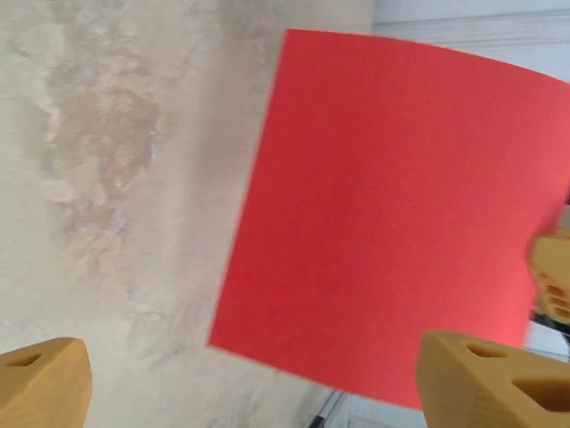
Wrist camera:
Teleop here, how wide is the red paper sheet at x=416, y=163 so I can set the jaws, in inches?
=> Something like 6.1 inches.
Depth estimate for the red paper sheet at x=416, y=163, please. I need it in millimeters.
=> I'd estimate 227 millimeters.
